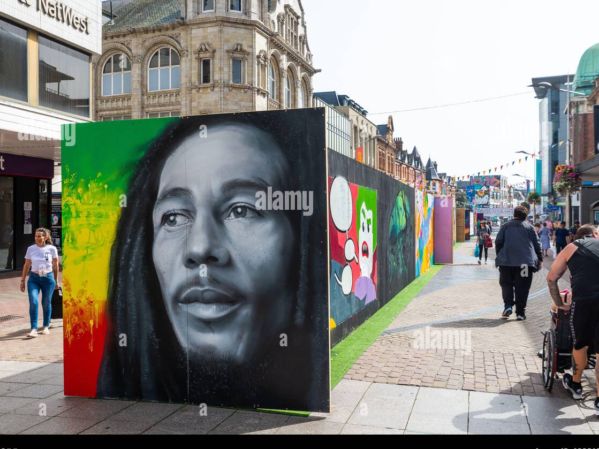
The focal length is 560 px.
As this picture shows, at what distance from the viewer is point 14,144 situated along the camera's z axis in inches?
601

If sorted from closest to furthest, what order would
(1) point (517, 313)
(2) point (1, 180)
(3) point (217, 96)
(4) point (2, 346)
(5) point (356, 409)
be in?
(5) point (356, 409)
(4) point (2, 346)
(1) point (517, 313)
(2) point (1, 180)
(3) point (217, 96)

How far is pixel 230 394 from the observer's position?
5.03 meters

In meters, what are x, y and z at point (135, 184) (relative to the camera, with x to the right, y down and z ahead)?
(-1.54, -0.38, 5.25)

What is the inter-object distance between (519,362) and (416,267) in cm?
978

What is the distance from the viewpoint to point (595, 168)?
1667cm

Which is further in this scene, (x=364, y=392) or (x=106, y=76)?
(x=106, y=76)

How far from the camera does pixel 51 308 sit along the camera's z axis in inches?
359

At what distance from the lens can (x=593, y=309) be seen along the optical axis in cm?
494

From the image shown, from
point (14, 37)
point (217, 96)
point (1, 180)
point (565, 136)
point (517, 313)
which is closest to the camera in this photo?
point (517, 313)

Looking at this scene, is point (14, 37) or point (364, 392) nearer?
point (364, 392)

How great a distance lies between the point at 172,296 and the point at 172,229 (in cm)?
62

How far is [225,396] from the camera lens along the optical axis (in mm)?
5042

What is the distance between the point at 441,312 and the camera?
34.1 ft

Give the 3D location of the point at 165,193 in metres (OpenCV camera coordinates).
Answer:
(-1.24, -0.29, 5.18)

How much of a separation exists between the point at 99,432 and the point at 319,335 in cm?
195

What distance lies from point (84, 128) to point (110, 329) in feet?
6.38

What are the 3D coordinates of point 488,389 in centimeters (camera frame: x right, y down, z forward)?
(186, 162, 558)

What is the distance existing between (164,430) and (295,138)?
8.73 feet

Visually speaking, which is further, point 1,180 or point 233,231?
point 1,180

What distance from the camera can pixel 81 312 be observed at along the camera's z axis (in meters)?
5.36

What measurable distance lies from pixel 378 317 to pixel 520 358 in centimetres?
339

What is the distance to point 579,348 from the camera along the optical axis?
16.7ft
